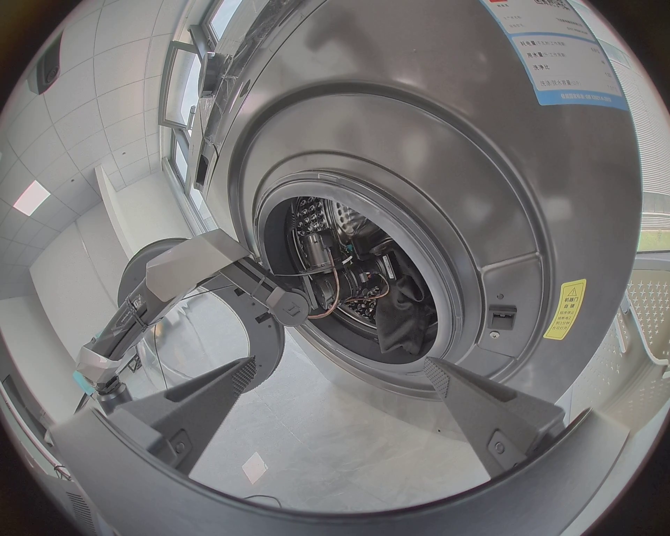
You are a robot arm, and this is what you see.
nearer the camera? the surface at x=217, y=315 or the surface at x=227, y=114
the surface at x=227, y=114
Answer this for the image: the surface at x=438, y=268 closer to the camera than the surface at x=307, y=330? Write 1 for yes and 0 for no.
1
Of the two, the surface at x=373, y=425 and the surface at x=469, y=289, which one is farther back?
the surface at x=373, y=425
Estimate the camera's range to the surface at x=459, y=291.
12.1 centimeters
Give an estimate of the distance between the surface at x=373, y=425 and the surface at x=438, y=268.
54.9 centimeters
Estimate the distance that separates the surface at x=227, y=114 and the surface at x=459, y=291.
28.8 centimeters
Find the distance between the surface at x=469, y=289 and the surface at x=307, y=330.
36.8 centimeters
